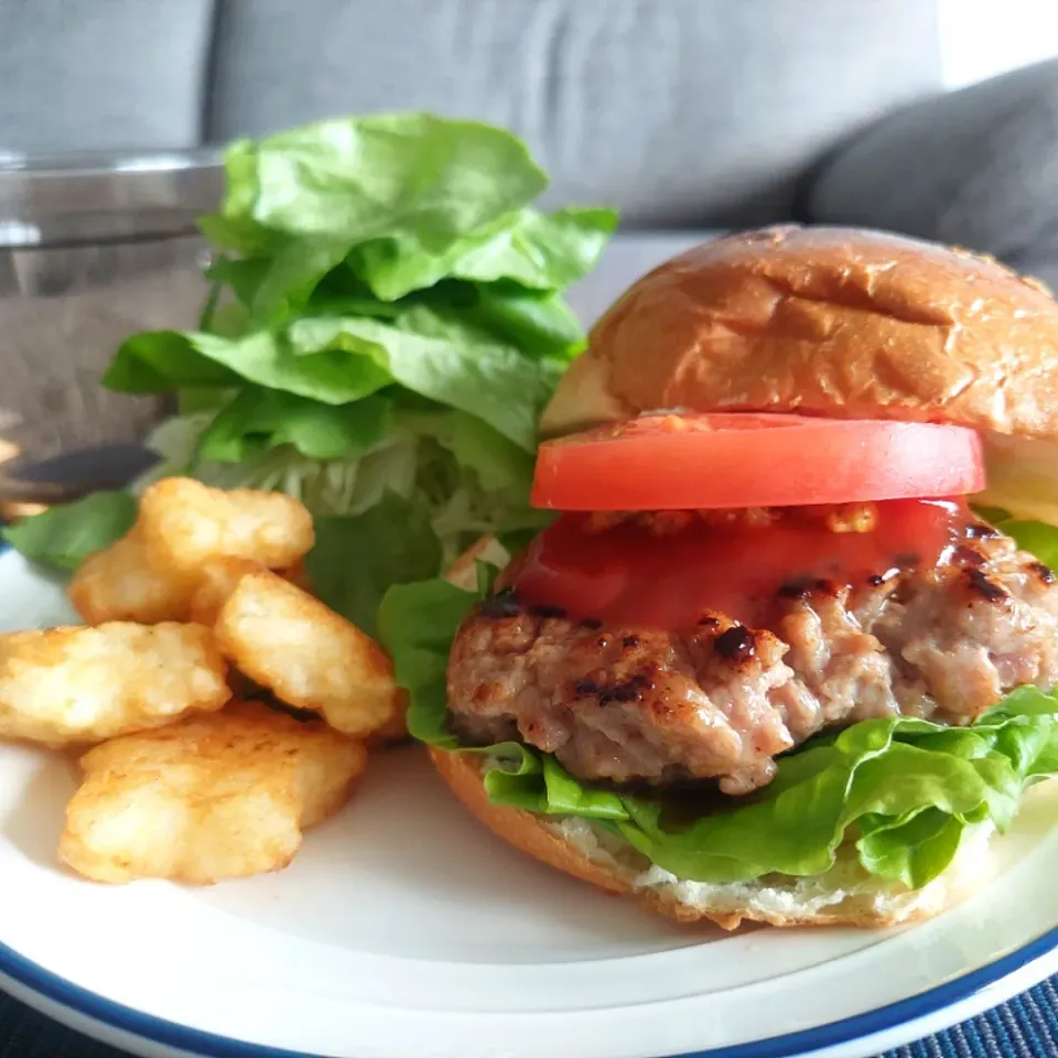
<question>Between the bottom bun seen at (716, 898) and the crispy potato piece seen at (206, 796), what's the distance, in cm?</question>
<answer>Roughly 8 cm.</answer>
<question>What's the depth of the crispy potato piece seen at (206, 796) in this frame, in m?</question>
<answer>Somewhere near 0.27 m.</answer>
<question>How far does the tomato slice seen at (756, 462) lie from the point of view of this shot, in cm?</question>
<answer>26 cm, roughly.</answer>
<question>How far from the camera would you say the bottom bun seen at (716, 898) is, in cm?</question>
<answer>Close to 25 cm.</answer>
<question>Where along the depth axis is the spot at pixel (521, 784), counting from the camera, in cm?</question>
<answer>Its depth is about 26 cm.</answer>
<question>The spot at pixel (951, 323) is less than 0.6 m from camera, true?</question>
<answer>Yes</answer>
